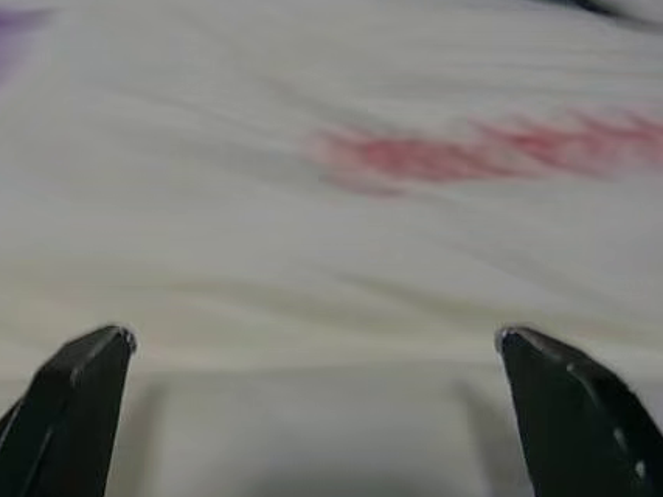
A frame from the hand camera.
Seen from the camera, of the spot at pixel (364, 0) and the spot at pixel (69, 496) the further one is the spot at pixel (364, 0).
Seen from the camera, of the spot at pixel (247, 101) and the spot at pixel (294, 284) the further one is the spot at pixel (247, 101).
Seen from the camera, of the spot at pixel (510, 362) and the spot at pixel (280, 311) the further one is the spot at pixel (280, 311).
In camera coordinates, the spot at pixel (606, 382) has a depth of 8.9 cm.
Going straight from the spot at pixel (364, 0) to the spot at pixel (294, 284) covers 17.4 cm.
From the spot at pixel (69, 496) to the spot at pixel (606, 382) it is 7.2 cm.
